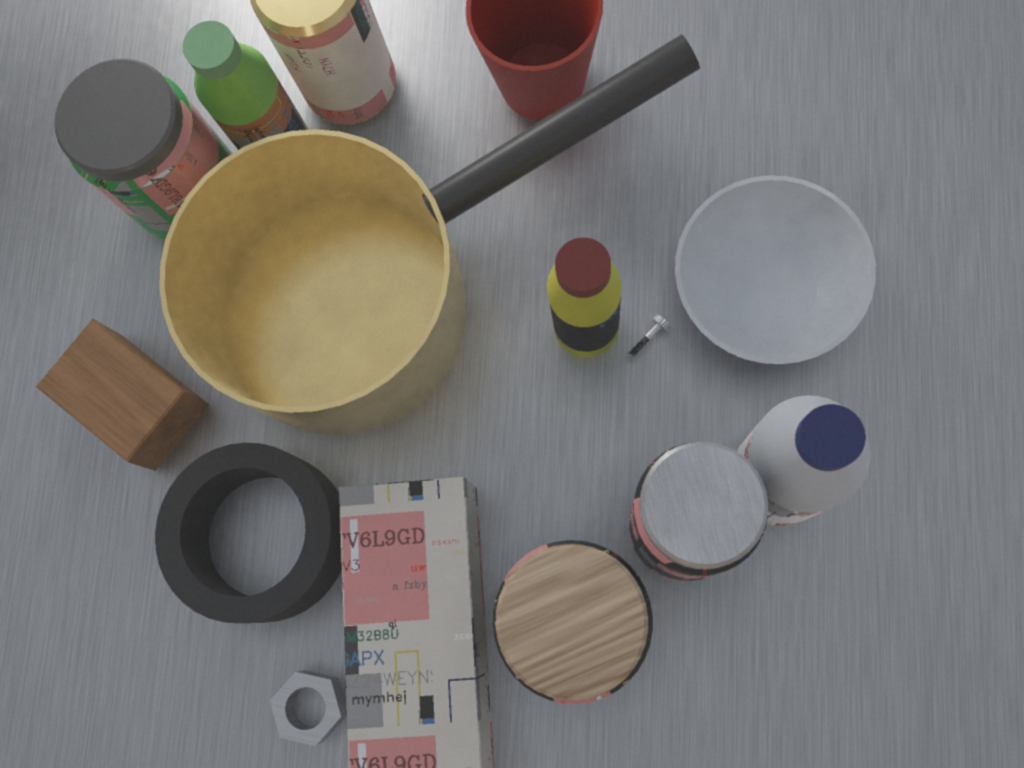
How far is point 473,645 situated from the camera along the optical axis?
588 millimetres

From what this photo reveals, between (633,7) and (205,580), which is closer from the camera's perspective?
(205,580)

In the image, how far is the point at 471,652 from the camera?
58.7 centimetres

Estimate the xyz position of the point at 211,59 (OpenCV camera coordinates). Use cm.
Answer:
(-17.0, -18.3, 60.1)

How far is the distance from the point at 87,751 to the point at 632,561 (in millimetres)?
357

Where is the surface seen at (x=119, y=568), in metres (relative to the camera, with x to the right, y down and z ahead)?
(-0.251, 0.118, 0.680)

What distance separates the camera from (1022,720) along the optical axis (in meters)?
0.616

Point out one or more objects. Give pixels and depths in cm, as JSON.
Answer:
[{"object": "bolt", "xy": [650, 334], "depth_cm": 67.4}, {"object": "nut", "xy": [288, 713], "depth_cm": 63.8}]

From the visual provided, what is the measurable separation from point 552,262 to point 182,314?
0.235m

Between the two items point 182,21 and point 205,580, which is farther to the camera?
point 182,21

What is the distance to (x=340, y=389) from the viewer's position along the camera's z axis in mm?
688

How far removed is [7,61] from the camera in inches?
30.09

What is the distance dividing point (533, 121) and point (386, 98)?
3.98 inches

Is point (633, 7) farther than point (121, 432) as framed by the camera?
Yes

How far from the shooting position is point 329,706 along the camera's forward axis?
0.631 metres

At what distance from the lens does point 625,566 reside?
0.558m

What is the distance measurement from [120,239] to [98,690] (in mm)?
297

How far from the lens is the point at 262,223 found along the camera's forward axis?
70.7cm
